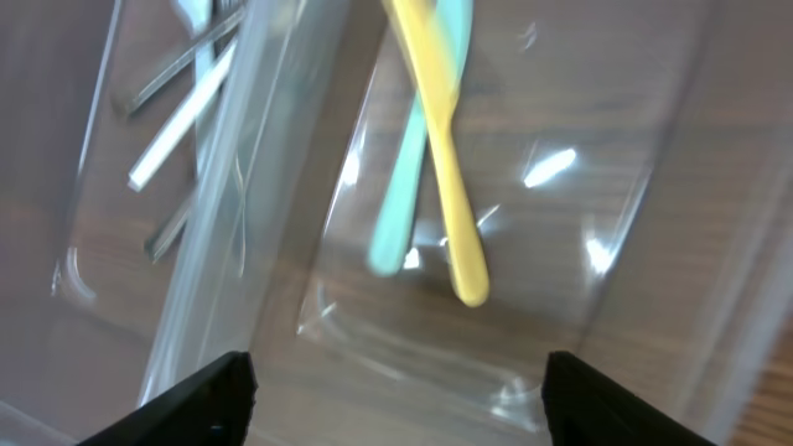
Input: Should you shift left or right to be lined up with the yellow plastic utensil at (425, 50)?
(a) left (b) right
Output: b
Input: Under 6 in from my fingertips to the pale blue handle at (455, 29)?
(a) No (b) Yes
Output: a
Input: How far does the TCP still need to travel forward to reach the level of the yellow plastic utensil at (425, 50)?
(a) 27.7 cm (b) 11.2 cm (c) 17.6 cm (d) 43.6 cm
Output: c
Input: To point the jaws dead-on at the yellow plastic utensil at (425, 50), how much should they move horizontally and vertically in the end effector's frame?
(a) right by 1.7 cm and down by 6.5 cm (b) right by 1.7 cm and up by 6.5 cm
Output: b
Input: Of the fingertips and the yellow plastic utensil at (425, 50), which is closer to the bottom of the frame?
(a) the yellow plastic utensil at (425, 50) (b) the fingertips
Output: b
